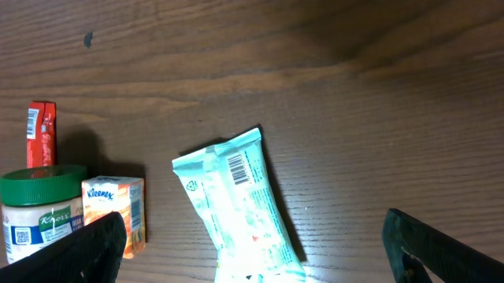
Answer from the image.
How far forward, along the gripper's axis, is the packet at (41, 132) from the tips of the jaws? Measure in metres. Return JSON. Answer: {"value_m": 0.177}
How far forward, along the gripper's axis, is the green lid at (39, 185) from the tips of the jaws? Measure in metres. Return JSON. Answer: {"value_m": 0.112}
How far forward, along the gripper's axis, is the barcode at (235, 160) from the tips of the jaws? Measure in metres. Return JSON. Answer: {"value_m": 0.117}
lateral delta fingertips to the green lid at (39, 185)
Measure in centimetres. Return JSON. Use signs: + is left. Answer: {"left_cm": 18.5}
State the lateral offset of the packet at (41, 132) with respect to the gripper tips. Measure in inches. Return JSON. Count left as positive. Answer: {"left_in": 8.9}
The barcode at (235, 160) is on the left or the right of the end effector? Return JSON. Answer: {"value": "left"}
